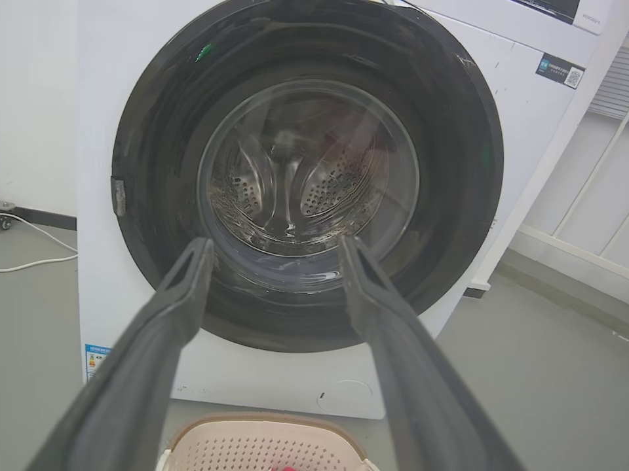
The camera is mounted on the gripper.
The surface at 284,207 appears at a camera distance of 50.3 cm.
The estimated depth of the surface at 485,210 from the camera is 44.4 cm.
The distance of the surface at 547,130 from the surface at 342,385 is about 54.0 cm.
